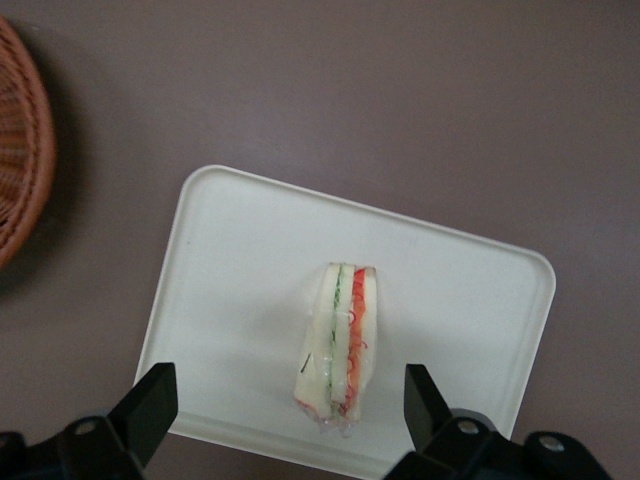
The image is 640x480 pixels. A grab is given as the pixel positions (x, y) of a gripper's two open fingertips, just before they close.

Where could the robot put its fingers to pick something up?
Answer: [[297, 333], [385, 348]]

